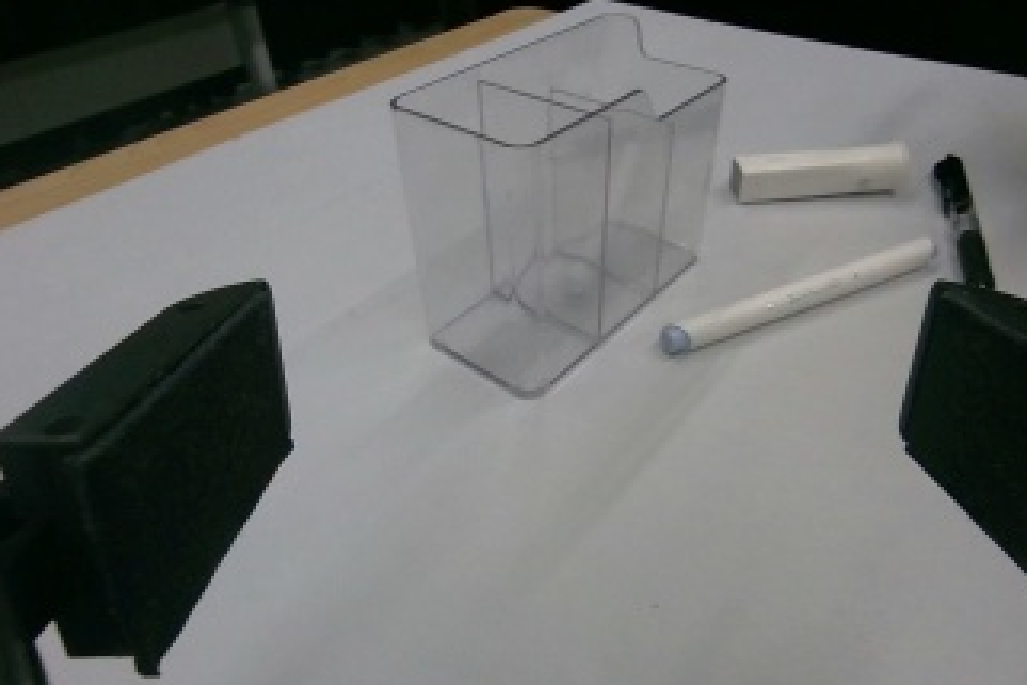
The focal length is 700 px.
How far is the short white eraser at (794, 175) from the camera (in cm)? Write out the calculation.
Physical size ≈ 9.1 cm
Edge pixels: (733, 180), (906, 167)
Size in pixels = √((906 - 733)² + (180 - 167)²) = 173 px
Depth = focal length × physical size / size in pixels = 700 × 9.1 / 173 = 36.8 cm
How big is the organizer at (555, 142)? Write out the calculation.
Physical size ≈ 12.4 cm
Edge pixels: (548, 35), (599, 341)
Size in pixels = √((599 - 548)² + (341 - 35)²) = 310 px
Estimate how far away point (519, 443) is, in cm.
24.8
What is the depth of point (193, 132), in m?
0.502
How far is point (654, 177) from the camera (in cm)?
26.5
